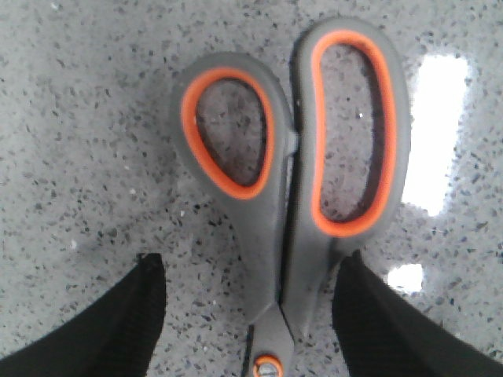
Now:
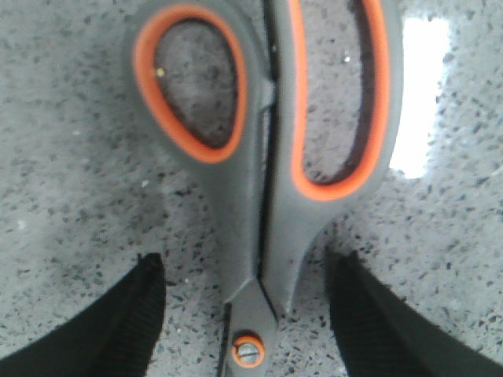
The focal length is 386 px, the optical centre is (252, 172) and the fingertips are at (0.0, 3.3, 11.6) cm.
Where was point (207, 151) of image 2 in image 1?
[237, 188]
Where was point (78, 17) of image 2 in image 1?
[134, 72]
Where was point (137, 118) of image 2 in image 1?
[179, 158]
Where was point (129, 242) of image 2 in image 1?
[166, 264]
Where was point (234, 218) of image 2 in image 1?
[260, 248]
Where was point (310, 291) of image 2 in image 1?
[325, 318]
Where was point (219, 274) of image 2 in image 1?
[244, 298]
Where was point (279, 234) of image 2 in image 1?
[298, 264]
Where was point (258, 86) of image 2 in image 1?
[283, 135]
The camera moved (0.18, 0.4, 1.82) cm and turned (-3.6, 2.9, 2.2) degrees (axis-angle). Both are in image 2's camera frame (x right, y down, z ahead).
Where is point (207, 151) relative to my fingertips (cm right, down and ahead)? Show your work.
In image 1: (237, 188)
Lens distortion: small
With the camera's turn undone = (237, 188) rotated by (3.6, -2.9, -2.2) degrees = (218, 165)
Parallax in y = 165 - 151 = 14 px
Pixels from centre = 165 - 172 = -7 px
Depth = (focal length · move down - pixels from centre · move ahead) / parallax = (386 · 0.4 - (-7) · 1.82) / 14 = (154.4 - (-12.74)) / 14 = 167.14 / 14 = 11.9 cm
Right of the camera = (x - centre x) · depth / focal length = (207 - 252) · 11.9 / 386 = -1.4 cm
Down from the camera = (y - centre y) · depth / focal length = (151 - 172) · 11.9 / 386 = -0.6 cm
From the fingertips = (right, down, depth) - fingertips = (-1.4, -0.6, 11.9) - (0.0, 3.3, 11.6) = (-1.4, -3.9, 0.3) cm
If I closed now, would that point be between the fingertips? no
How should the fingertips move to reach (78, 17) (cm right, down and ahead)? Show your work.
In image 1: (134, 72)
Lens distortion: small
With the camera's turn undone = (134, 72) rotated by (3.6, -2.9, -2.2) degrees = (105, 49)
Parallax in y = 49 - 17 = 32 px
Pixels from centre = 49 - 172 = -123 px
Depth = (focal length · move down - pixels from centre · move ahead) / parallax = (386 · 0.4 - (-123) · 1.82) / 32 = (154.4 - (-223.86)) / 32 = 378.26 / 32 = 11.8 cm
Right of the camera = (x - centre x) · depth / focal length = (78 - 252) · 11.8 / 386 = -5.3 cm
Down from the camera = (y - centre y) · depth / focal length = (17 - 172) · 11.8 / 386 = -4.7 cm
From the fingertips = (right, down, depth) - fingertips = (-5.3, -4.7, 11.8) - (0.0, 3.3, 11.6) = (-5.3, -8.0, 0.2) cm
If I closed now, would that point be between the fingertips? no
